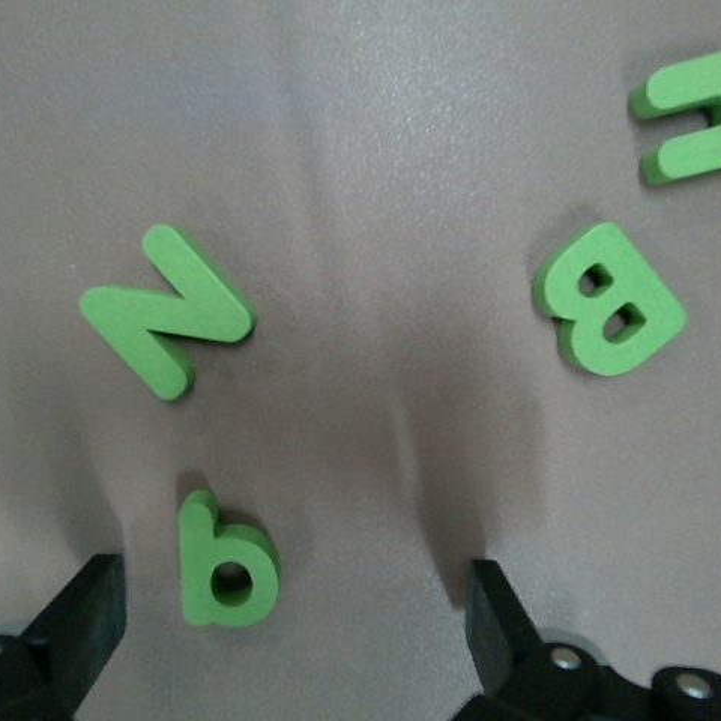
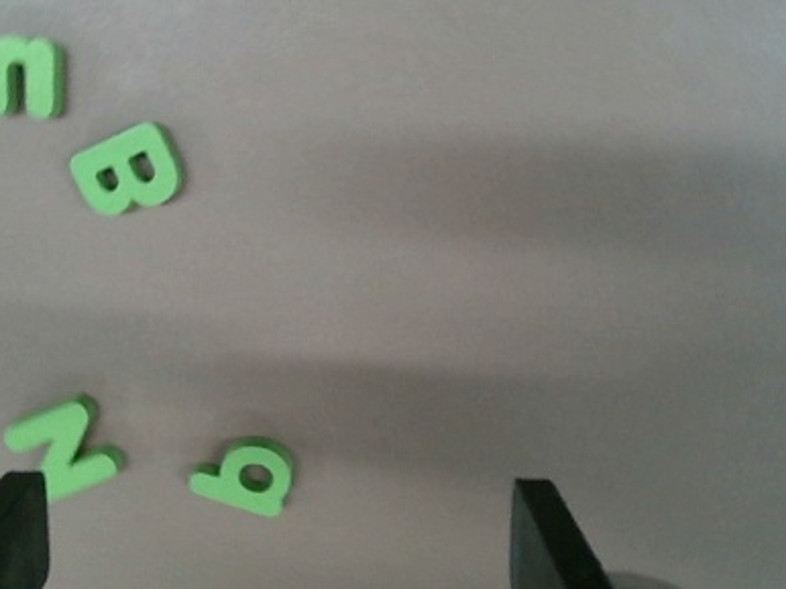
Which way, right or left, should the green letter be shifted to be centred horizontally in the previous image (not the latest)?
Left

